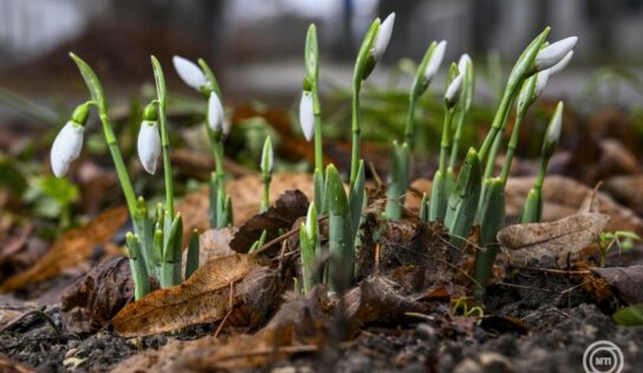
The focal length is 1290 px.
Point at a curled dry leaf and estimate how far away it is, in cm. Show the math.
Position in the image: (203, 299)
Opposite edges: (114, 325), (275, 277)
Size in the image = sqrt((275 - 114)**2 + (325 - 277)**2) = 168 px
Actual size ~ 6.7 cm
Depth = focal length * actual size / size in the image = 1290 * 6.7 / 168 = 51.4 cm
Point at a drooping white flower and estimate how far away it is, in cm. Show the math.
Position in the image: (66, 148)
Opposite edges: (56, 176), (76, 123)
Size in the image = sqrt((76 - 56)**2 + (176 - 123)**2) = 57 px
Actual size ~ 2.2 cm
Depth = focal length * actual size / size in the image = 1290 * 2.2 / 57 = 49.8 cm
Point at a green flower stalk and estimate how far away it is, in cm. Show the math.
Position in the image: (409, 130)
Opposite edges: (388, 217), (433, 43)
Size in the image = sqrt((433 - 388)**2 + (217 - 43)**2) = 180 px
Actual size ~ 7.9 cm
Depth = focal length * actual size / size in the image = 1290 * 7.9 / 180 = 56.6 cm
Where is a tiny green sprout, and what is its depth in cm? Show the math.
Position in the image: (309, 250)
Opposite edges: (306, 293), (311, 203)
Size in the image = sqrt((311 - 306)**2 + (293 - 203)**2) = 90 px
Actual size ~ 3.4 cm
Depth = focal length * actual size / size in the image = 1290 * 3.4 / 90 = 48.7 cm
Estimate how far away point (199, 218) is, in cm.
70.1
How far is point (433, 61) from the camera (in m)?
0.56
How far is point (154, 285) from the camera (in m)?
0.53
